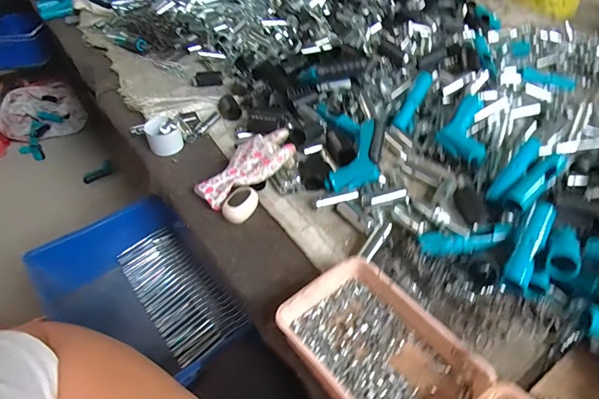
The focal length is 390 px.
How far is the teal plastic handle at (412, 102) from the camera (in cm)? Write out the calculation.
Edges: (427, 72), (399, 129)
Physical size ≈ 12.7 cm
Size in pixels = √((427 − 399)² + (129 − 72)²) = 64 px
Distance = focal length × physical size ÷ size in pixels = 390 × 12.7 ÷ 64 = 77.4 cm
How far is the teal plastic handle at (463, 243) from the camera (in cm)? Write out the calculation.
Edges: (418, 243), (510, 232)
Physical size ≈ 12.0 cm
Size in pixels = √((510 − 418)² + (243 − 232)²) = 93 px
Distance = focal length × physical size ÷ size in pixels = 390 × 12.0 ÷ 93 = 50.3 cm
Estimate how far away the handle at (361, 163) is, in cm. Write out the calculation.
Edges: (374, 120), (328, 190)
Physical size ≈ 13.7 cm
Size in pixels = √((374 − 328)² + (190 − 120)²) = 84 px
Distance = focal length × physical size ÷ size in pixels = 390 × 13.7 ÷ 84 = 63.6 cm
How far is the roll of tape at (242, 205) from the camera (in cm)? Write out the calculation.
Edges: (252, 188), (228, 221)
Physical size ≈ 6.5 cm
Size in pixels = √((252 − 228)² + (221 − 188)²) = 41 px
Distance = focal length × physical size ÷ size in pixels = 390 × 6.5 ÷ 41 = 61.8 cm
